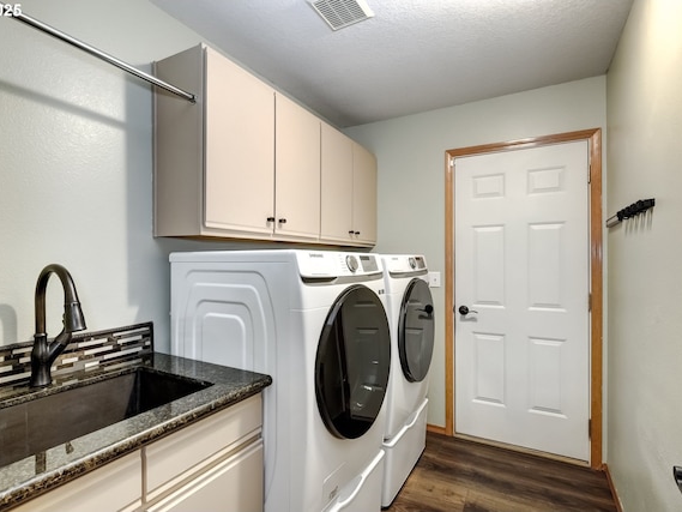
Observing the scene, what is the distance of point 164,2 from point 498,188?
219cm

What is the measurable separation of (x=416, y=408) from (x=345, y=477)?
87cm

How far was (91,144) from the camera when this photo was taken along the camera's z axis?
1421mm

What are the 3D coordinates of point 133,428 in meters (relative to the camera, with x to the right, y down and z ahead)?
(-0.52, 0.43, 0.89)

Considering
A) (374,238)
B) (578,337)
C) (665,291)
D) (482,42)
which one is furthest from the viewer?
(374,238)

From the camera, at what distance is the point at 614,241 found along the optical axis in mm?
1934

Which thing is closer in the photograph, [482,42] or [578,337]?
[482,42]

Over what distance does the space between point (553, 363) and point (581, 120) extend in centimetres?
160

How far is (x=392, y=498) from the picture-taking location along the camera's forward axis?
6.12 ft

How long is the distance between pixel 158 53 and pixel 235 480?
1.80 metres

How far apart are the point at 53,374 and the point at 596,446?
2.87 m

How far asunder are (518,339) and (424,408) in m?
0.80

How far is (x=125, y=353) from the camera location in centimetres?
151

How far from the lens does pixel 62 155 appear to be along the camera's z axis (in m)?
1.33

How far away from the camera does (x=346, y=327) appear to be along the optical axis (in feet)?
4.46

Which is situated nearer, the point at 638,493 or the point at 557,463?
the point at 638,493

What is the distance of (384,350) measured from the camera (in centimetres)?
166

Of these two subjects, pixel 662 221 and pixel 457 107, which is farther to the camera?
pixel 457 107

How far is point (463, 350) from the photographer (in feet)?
8.45

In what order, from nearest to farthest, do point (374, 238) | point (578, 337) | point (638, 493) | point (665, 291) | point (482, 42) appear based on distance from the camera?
point (665, 291)
point (638, 493)
point (482, 42)
point (578, 337)
point (374, 238)

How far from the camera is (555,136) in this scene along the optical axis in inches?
90.4

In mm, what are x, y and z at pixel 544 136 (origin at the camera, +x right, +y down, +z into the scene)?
(1369, -805, 2332)

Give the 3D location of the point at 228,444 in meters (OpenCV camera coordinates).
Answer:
(-0.36, 0.61, 1.15)
